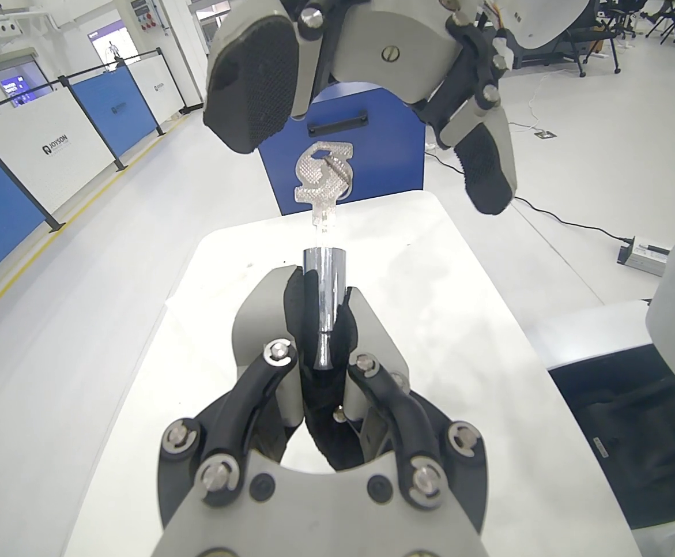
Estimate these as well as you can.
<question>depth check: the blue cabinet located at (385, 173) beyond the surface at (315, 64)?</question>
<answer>yes</answer>
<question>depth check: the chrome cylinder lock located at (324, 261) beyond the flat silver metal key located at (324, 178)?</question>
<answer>no</answer>
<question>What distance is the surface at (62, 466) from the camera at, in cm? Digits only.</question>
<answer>90.7</answer>
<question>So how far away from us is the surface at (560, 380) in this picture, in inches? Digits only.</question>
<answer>23.7</answer>
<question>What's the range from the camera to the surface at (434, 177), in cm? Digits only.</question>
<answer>198.7</answer>
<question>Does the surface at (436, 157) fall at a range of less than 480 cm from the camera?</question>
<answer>yes</answer>
